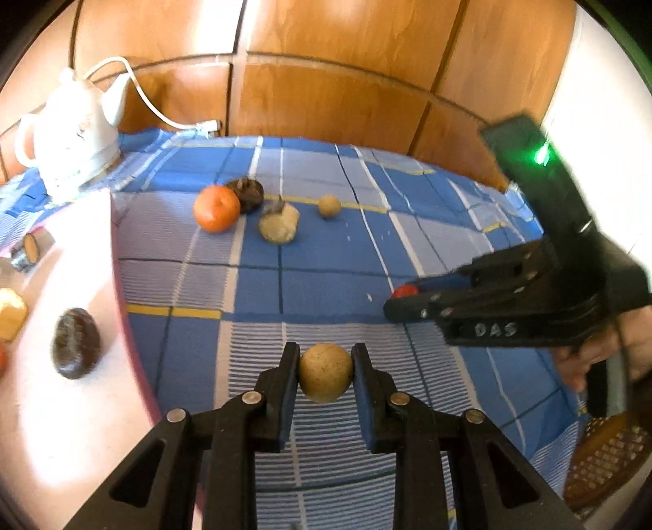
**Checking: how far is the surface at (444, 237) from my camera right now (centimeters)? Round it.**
29 cm.

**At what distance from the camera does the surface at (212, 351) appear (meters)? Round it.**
0.14 m.

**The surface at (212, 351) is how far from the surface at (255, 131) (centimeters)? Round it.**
43 cm.

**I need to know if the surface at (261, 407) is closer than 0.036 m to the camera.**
No.

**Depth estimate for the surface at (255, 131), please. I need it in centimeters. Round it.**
40 cm.

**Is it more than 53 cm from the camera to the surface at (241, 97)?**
No.

